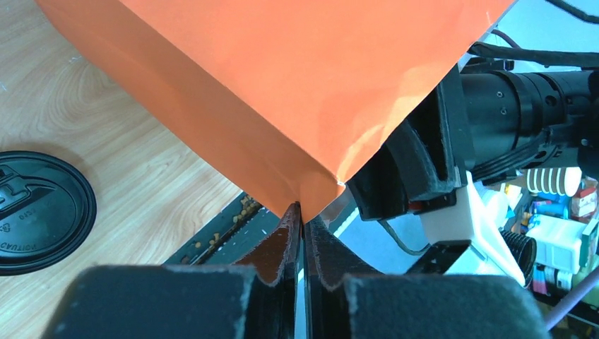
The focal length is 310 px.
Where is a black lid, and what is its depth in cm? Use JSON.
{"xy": [46, 192], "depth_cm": 24.2}
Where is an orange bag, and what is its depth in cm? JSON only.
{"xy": [283, 82], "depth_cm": 10.0}
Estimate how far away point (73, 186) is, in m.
0.25
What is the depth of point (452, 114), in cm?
12.5
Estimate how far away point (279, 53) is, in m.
0.10
